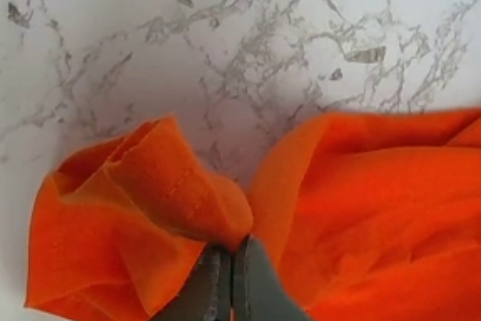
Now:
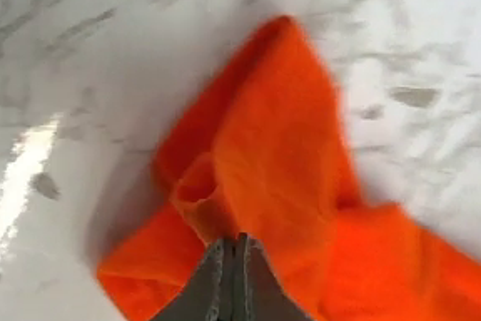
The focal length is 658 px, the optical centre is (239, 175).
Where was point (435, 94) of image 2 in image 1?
[383, 50]
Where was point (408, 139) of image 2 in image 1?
[374, 88]
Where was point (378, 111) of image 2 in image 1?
[340, 72]
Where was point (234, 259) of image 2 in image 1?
on the gripper
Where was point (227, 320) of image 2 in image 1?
on the gripper
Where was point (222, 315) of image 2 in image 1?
on the gripper
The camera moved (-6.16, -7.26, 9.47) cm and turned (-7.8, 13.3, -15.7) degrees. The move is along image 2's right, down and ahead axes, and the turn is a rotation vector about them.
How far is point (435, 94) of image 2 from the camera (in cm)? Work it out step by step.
Match in image 1: (383, 50)
Lens distortion: small
With the camera's turn undone = (383, 50) rotated by (7.8, -13.3, 15.7) degrees = (272, -16)
Disparity in x = 272 - 435 = -163 px
Pixels from centre = 272 - 239 = 33 px
Depth = (focal length * move right - pixels from centre * move ahead) / disparity = (658 * (-6.16) - 33 * 9.47) / (-163) = (-4053.28 - 312.51) / (-163) = -4365.79 / (-163) = 26.8 cm
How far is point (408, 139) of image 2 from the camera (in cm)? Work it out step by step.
Match in image 1: (374, 88)
Lens distortion: small
With the camera's turn undone = (374, 88) rotated by (7.8, -13.3, 15.7) degrees = (253, 18)
Disparity in x = 253 - 408 = -155 px
Pixels from centre = 253 - 239 = 14 px
Depth = (focal length * move right - pixels from centre * move ahead) / disparity = (658 * (-6.16) - 14 * 9.47) / (-155) = (-4053.28 - 132.58) / (-155) = -4185.86 / (-155) = 27.0 cm
